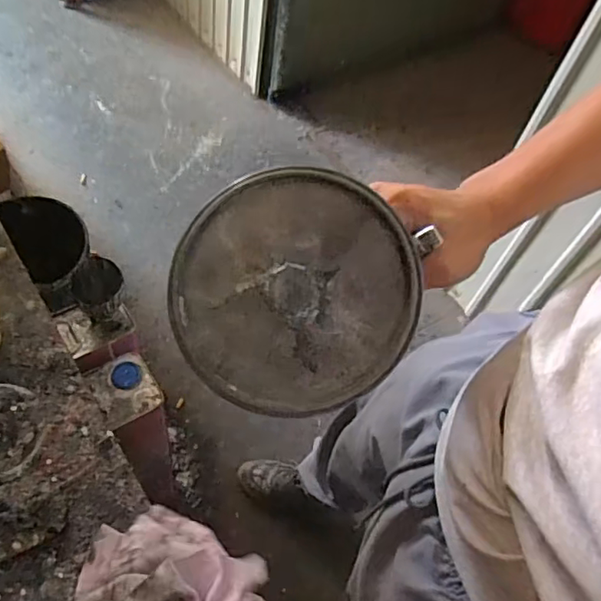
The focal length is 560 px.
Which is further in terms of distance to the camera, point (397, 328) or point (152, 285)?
point (152, 285)

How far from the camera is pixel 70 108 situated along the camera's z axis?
190.8cm

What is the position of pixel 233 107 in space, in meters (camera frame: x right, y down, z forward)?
(-0.260, -0.667, 2.063)

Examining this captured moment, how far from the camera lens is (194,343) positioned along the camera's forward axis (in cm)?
22.5

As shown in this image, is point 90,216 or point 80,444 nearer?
point 80,444

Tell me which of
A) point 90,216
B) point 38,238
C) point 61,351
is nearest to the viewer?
point 61,351

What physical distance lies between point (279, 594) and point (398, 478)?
0.72 metres

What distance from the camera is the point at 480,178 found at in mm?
451

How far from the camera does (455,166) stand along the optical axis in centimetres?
204.2

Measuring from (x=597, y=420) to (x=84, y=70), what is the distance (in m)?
2.15

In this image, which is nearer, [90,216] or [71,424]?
[71,424]

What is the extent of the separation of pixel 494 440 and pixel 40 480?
44.6cm

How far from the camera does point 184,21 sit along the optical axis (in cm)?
228.7

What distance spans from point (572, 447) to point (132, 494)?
0.43 m

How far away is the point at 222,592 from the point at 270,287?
0.37 meters

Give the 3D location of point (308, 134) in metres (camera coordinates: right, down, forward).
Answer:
(-0.002, -0.551, 2.038)

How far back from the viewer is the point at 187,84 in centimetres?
212.0

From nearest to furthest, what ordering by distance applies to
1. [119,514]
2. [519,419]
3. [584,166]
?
1. [519,419]
2. [584,166]
3. [119,514]

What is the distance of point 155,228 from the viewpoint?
1580mm

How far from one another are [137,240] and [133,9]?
1.27 metres

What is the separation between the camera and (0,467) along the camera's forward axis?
0.55 metres

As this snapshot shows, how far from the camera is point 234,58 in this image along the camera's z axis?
6.905 feet

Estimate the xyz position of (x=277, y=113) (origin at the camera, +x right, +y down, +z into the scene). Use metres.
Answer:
(-0.108, -0.639, 2.078)
